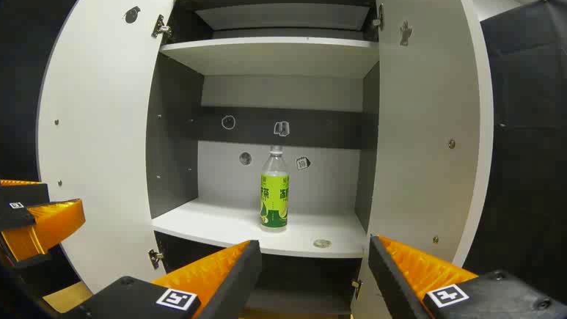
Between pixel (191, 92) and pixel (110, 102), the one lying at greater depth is pixel (191, 92).
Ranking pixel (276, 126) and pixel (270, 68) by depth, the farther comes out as pixel (276, 126).
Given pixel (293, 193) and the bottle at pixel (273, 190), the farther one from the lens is pixel (293, 193).
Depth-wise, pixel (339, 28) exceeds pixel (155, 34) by 21.3 cm.
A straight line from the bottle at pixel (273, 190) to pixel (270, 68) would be 36.7 cm long.
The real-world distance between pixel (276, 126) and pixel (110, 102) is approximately 48.3 cm.
